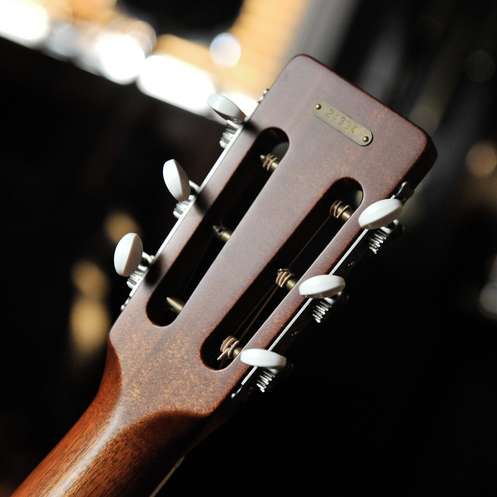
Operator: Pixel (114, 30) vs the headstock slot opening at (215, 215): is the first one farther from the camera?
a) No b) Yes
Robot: b
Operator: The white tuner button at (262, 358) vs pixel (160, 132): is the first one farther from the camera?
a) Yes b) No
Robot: b
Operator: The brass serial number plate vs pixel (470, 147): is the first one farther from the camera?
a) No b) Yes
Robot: a
